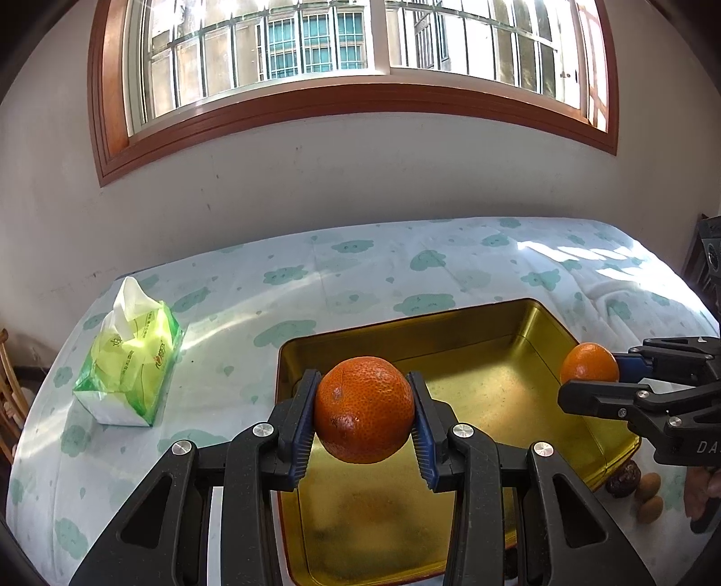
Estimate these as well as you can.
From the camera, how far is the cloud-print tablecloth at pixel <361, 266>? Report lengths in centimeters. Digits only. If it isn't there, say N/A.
39
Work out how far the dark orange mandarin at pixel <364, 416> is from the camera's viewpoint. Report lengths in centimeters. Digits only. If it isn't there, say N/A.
9
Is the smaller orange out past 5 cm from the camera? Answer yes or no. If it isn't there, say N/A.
Yes
